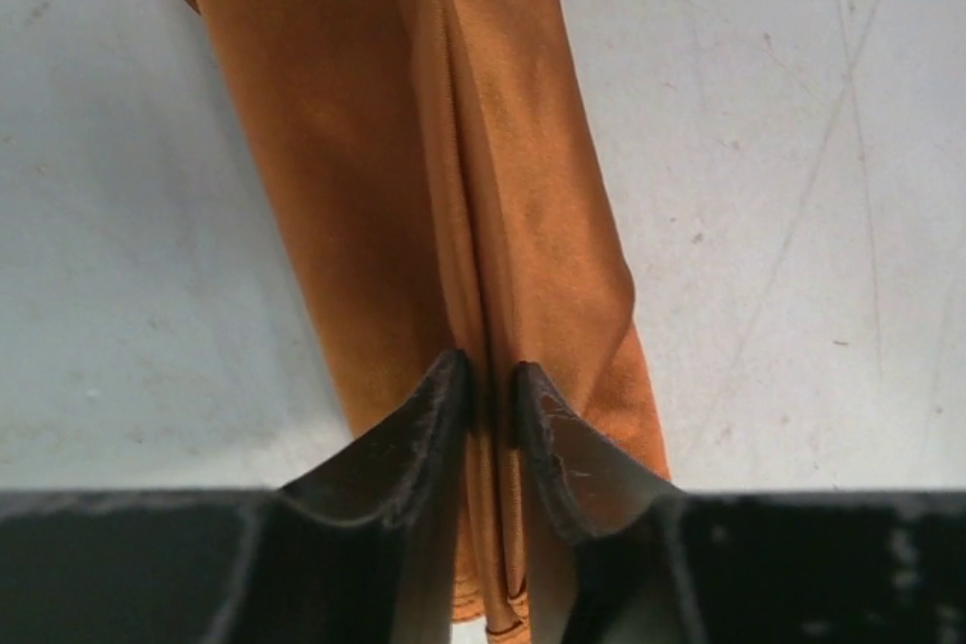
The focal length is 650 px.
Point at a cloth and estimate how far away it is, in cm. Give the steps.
Location: (400, 76)
Edges: (308, 305), (603, 188)
Size in pixels = sqrt((603 - 308)^2 + (305 - 188)^2) = 317 px
Real size ≈ 8.4 cm
Distance = focal length * real size / size in pixels = 650 * 8.4 / 317 = 17.2 cm
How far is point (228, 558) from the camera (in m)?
0.033
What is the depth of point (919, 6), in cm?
23.6
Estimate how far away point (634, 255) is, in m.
0.205
